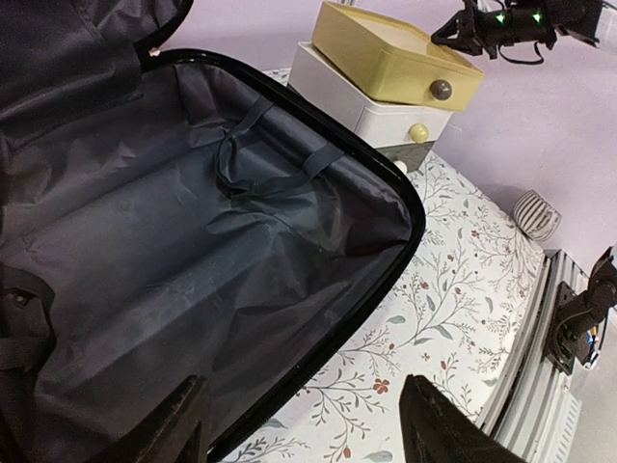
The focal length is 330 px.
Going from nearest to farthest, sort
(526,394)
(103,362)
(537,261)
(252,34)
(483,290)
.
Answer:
1. (103,362)
2. (526,394)
3. (483,290)
4. (537,261)
5. (252,34)

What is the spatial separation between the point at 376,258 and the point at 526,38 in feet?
1.30

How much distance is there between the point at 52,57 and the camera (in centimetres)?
29.7

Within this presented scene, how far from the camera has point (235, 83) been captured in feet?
1.35

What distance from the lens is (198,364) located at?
25.3cm

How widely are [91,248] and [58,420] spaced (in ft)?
0.58

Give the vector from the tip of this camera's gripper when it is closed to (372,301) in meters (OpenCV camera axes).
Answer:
(0.048, 0.002, 0.136)

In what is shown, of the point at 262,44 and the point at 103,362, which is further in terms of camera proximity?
the point at 262,44

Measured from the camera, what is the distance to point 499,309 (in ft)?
1.35

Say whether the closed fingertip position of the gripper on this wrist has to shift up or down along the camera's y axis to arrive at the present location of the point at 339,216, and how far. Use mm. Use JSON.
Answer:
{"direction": "up", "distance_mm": 64}

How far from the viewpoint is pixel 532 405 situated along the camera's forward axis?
0.32 metres

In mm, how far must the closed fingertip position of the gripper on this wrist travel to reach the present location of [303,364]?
96

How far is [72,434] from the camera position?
0.558 feet

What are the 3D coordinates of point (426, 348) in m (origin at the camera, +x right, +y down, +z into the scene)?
(0.139, 0.139, 0.342)

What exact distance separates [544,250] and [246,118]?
25.94 inches

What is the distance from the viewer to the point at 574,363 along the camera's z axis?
1.213 feet

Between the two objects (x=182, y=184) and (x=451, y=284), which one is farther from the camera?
(x=451, y=284)

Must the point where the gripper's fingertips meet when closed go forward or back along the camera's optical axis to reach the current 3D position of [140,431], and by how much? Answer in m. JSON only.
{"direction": "back", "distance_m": 0.034}

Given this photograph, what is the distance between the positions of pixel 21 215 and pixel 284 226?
1.056 feet

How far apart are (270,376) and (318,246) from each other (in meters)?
0.19

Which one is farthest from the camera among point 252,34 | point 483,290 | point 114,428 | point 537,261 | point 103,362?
point 252,34

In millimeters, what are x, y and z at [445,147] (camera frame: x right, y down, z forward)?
(322, -183, 693)

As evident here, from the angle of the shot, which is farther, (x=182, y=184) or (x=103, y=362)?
(x=182, y=184)

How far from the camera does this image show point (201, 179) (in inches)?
15.25

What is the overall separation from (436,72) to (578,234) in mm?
497

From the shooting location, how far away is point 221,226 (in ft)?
1.17

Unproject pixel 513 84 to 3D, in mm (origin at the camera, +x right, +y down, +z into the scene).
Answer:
(413, -283, 521)
